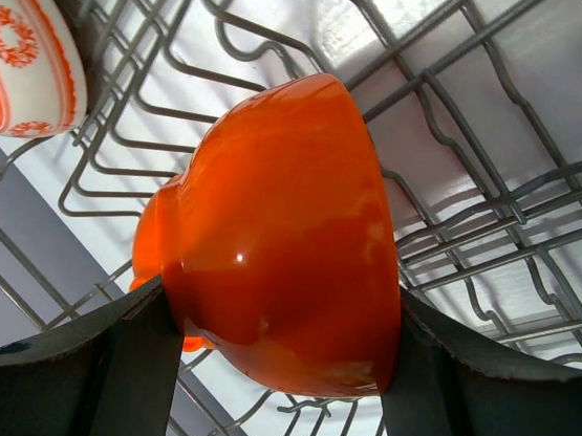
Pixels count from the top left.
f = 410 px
The distance between the lens and pixel [124, 45] is 22 centimeters.
Looking through the camera, pixel [246, 111] is about 12 centimeters away.
distance from pixel [347, 83] to pixel [543, 306] is roughly 13 centimeters
Pixel [87, 202] has a depth from the camera of 32 centimeters.
